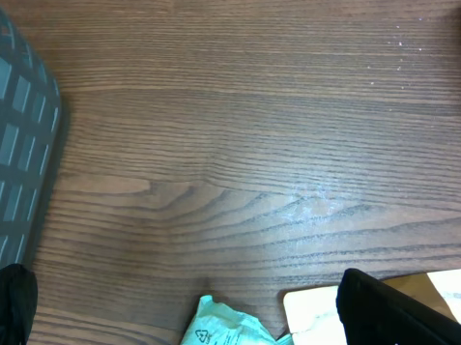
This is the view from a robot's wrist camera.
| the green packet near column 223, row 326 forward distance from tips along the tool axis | 8.9 cm. |
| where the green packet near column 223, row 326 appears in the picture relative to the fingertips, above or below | Below. |
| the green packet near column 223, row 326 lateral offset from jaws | Right: 3.0 cm. |
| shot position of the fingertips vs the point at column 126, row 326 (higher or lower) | Higher. |
